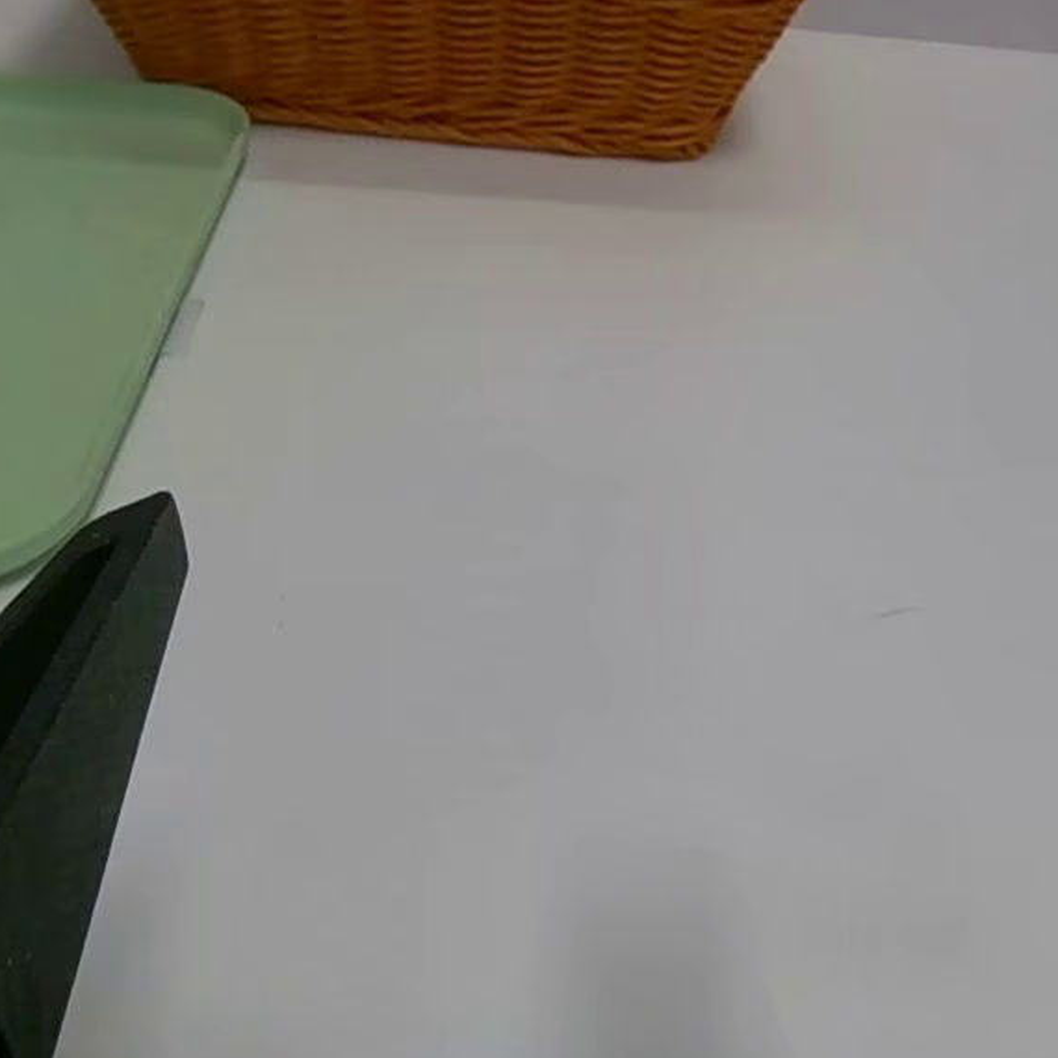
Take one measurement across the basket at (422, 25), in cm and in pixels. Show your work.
Physical size: about 23.8 cm
Opposite edges: (116, 33), (778, 33)
Apparent size = 778 - 116 = 662 px
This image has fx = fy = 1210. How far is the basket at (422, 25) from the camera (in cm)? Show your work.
Depth = focal length * physical size / apparent size = 1210 * 23.8 / 662 = 43.5 cm
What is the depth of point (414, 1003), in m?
0.217
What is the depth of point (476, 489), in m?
0.322
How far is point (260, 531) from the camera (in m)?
0.304
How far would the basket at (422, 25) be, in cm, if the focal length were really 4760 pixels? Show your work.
Depth = focal length * physical size / apparent size = 4760 * 23.8 / 662 = 171.1 cm
